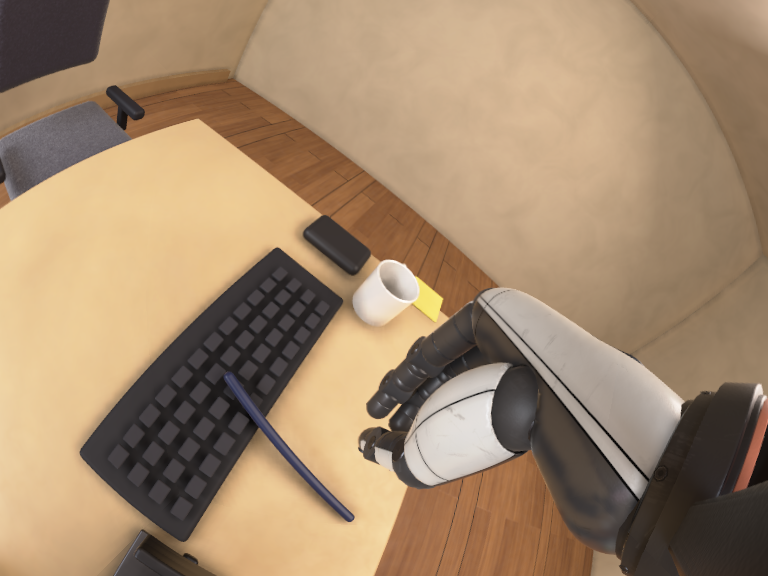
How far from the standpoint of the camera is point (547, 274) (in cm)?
248.5

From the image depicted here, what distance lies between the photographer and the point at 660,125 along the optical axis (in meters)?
1.377

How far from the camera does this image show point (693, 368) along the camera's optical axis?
5.617 feet

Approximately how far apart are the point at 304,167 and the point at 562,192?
6.575 feet

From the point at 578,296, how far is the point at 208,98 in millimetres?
3762

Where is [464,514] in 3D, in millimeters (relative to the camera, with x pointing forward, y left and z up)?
(1183, -403, -1133)

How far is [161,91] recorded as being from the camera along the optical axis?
5.222ft

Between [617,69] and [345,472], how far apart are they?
8.859 feet

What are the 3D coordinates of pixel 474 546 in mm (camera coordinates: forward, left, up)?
(1086, -456, -1303)

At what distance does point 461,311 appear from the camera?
17.9cm

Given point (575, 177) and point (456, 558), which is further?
point (575, 177)

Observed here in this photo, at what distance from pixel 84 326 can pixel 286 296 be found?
0.318 m

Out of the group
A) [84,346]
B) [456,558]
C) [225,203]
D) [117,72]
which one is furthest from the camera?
[117,72]

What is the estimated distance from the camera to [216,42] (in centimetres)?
171.1

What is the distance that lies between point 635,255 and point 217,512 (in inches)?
120.97

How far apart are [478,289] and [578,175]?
1.270m

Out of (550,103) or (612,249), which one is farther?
(612,249)

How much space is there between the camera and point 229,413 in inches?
12.59

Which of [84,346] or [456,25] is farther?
[456,25]

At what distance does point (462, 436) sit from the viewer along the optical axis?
96 millimetres

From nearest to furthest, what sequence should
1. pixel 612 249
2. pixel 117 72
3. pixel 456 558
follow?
pixel 456 558 → pixel 117 72 → pixel 612 249

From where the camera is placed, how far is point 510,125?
190.2 centimetres

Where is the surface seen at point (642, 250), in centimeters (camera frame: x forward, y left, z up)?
(198.3, -229.0, 33.2)
